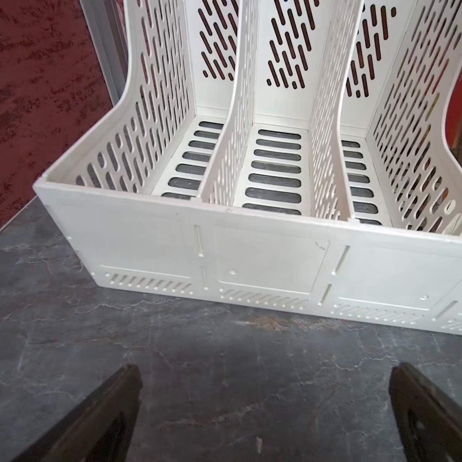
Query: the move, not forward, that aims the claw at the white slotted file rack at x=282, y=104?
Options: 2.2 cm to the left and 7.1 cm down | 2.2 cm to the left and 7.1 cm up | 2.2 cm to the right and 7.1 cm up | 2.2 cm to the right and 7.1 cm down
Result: 2.2 cm to the right and 7.1 cm up
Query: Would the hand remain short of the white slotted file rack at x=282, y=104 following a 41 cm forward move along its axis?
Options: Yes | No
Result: No
